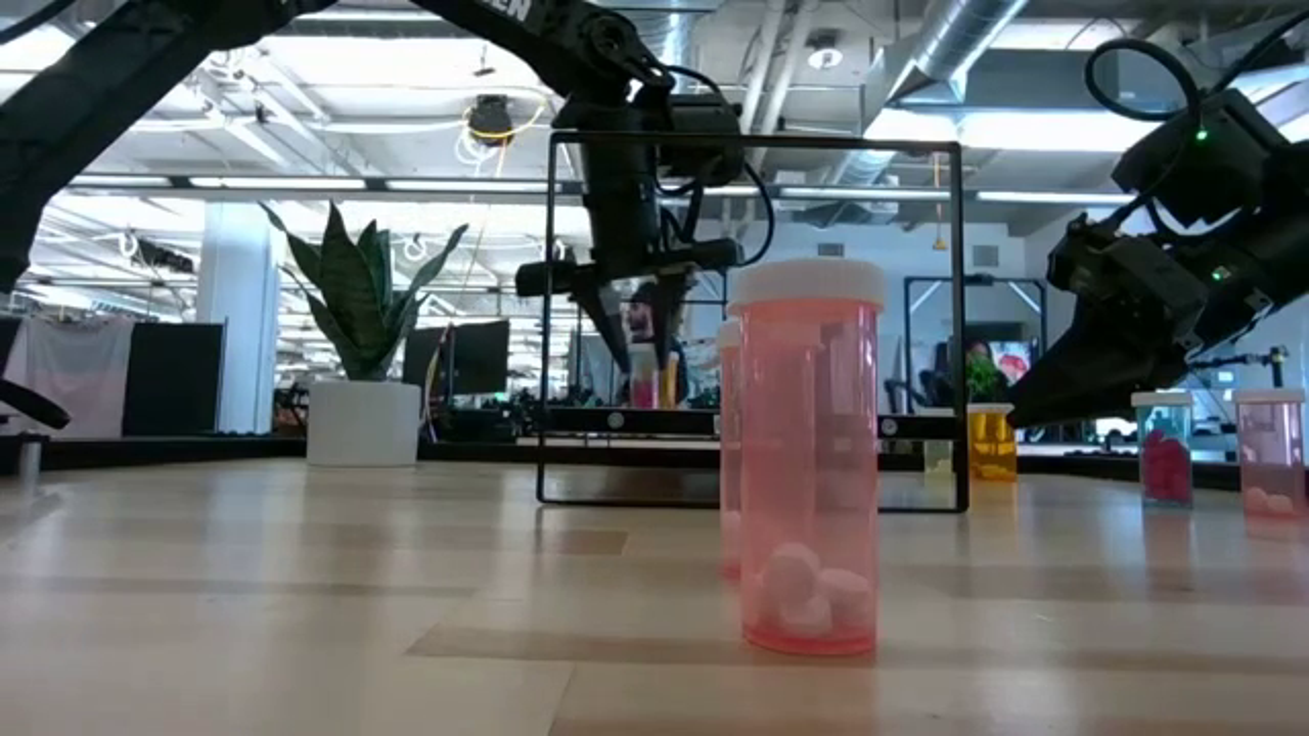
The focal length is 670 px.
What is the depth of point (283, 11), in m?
0.481
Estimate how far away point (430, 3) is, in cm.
50.4
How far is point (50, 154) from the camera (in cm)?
39.7
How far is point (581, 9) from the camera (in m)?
0.509
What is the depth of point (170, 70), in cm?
43.9
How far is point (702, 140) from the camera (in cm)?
54.0
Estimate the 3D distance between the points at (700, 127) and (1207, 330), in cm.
36.7
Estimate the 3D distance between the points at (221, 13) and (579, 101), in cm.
24.0
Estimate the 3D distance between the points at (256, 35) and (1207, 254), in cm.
65.0
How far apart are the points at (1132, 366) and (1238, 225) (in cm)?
12.1
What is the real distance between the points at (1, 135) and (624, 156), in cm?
38.0
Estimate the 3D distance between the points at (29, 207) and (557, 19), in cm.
36.5
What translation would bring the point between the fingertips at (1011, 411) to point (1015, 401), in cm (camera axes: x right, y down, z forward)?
-1.1, -0.8, -2.5
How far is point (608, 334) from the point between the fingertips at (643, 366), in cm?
4.2
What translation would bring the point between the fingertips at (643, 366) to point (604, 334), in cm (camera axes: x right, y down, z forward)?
-3.2, -2.7, -1.5
